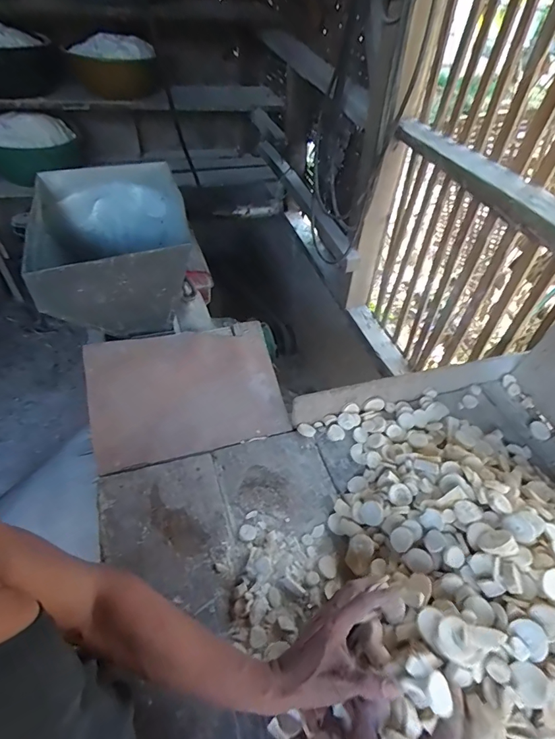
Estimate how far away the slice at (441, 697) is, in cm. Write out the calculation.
Edge pixels: (433, 670), (445, 718)
Physical span ≈ 4.5 cm
Apparent span = √((445 - 433)² + (718 - 670)²) = 49 px
Focal length ≈ 400 px
Distance = focal length × physical span / apparent span = 400 × 4.5 / 49 = 36.7 cm
